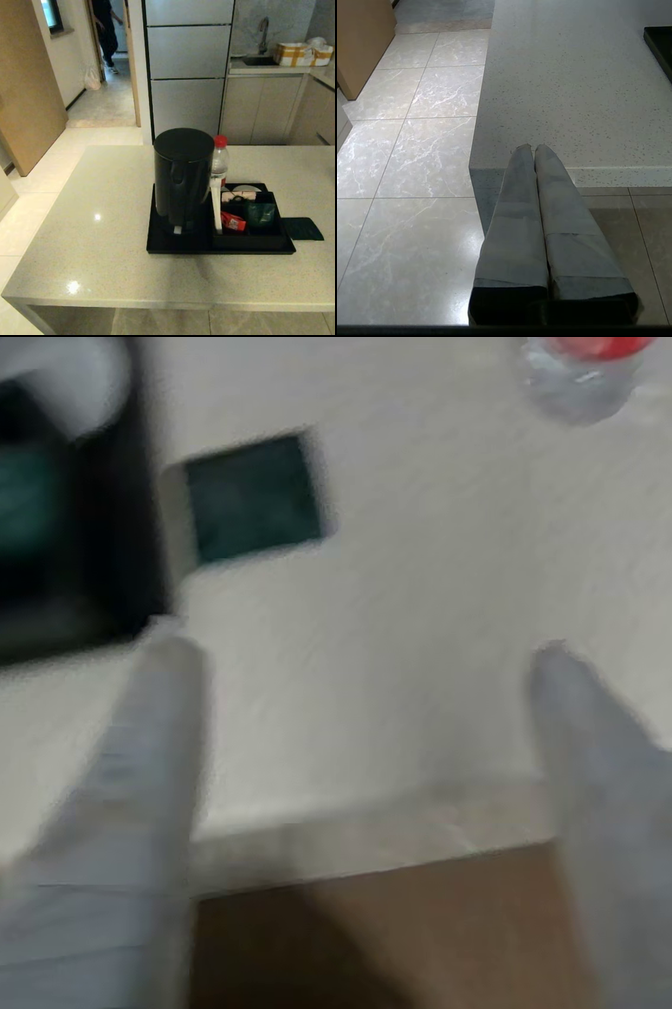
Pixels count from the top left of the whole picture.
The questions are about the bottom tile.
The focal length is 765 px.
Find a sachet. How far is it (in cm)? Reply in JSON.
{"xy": [253, 498], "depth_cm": 44.1}
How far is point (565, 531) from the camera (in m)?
0.407
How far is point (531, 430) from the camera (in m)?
0.422
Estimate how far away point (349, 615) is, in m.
0.417
